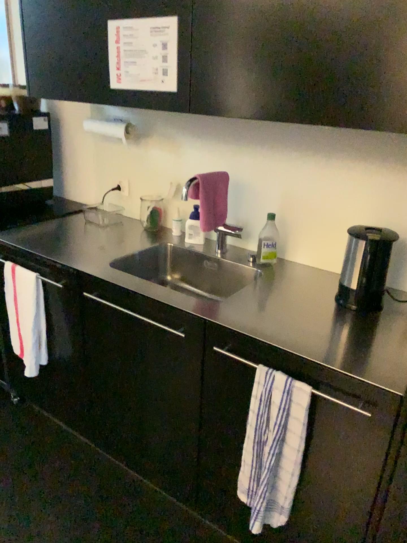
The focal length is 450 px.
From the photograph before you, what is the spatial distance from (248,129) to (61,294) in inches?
37.8

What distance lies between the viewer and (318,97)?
1.20 meters

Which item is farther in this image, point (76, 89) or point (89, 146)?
point (89, 146)

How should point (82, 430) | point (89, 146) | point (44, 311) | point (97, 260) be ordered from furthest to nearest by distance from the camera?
point (89, 146) → point (82, 430) → point (44, 311) → point (97, 260)

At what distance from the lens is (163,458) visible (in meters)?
1.64

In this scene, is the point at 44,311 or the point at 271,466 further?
the point at 44,311

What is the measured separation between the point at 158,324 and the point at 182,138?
2.90 feet

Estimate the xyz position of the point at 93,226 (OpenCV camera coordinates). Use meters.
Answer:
(-0.52, -0.18, 2.15)

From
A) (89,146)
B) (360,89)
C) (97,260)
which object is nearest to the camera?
(360,89)

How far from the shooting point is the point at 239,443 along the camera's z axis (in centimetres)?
137

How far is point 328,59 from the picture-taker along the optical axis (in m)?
1.15

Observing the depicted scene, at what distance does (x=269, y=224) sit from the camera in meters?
1.79

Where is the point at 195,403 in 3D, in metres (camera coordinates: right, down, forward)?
(-0.02, 0.44, 1.45)

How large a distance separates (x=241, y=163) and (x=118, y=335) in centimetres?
82

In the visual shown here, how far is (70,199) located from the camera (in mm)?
2459

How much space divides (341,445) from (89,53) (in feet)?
4.98

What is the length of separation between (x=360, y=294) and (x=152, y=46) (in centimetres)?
102

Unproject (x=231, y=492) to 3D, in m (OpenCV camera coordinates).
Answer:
(0.09, 0.74, 1.48)

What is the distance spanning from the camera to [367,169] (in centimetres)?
151

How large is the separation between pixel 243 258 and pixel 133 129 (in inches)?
31.7

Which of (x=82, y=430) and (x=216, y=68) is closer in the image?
(x=216, y=68)

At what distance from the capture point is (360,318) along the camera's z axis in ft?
4.41

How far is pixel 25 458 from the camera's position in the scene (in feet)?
6.25
